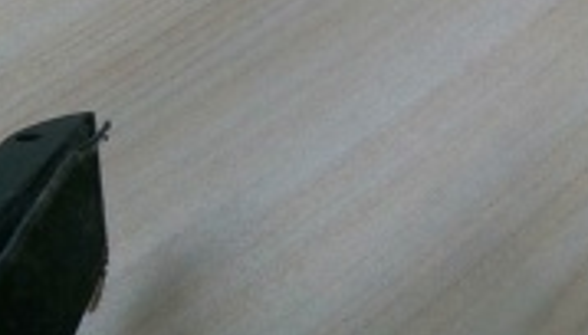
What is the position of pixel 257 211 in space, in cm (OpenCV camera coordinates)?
(-0.6, 0.7, 12.1)

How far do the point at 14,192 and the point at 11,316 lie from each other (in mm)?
13

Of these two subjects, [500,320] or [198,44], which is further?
[198,44]

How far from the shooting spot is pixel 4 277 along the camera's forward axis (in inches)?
2.68

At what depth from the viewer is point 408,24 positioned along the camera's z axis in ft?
0.444

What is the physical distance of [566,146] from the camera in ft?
0.410

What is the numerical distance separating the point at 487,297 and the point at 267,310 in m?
0.035

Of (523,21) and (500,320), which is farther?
(523,21)

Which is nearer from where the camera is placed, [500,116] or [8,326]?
[8,326]

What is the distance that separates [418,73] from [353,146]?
1.9cm

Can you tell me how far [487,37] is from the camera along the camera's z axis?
5.26 inches

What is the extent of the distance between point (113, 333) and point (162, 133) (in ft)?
0.114

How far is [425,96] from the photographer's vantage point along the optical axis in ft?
0.424

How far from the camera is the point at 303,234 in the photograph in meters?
0.120

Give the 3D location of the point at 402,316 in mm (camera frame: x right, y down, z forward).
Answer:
(17, 23, 114)

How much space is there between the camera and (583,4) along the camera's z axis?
0.447 ft

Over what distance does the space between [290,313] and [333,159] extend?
0.027 m

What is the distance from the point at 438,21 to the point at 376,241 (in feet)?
0.150

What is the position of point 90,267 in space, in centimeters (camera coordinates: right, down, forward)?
(-2.7, 1.3, 9.5)

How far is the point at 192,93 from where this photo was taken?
0.427ft

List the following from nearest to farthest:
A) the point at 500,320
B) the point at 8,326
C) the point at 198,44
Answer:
the point at 8,326
the point at 500,320
the point at 198,44

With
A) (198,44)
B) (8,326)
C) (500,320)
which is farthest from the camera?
(198,44)

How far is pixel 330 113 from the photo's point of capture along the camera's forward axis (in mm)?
128
